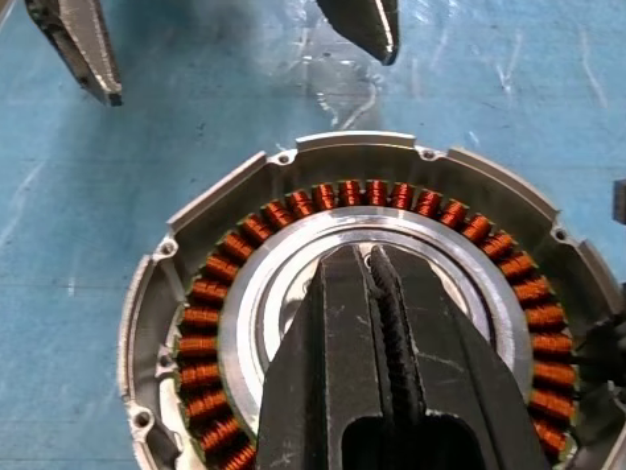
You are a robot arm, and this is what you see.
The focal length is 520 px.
(1) Does pixel (29, 137) fall at a range of less than 10 inches from the camera? True or false?
Solution: true
(2) From the camera, how far is pixel (395, 409)?
Solution: 2.5 inches
(3) What's the spatial distance between pixel (300, 102) and pixel (16, 350)?
Solution: 4.5 inches
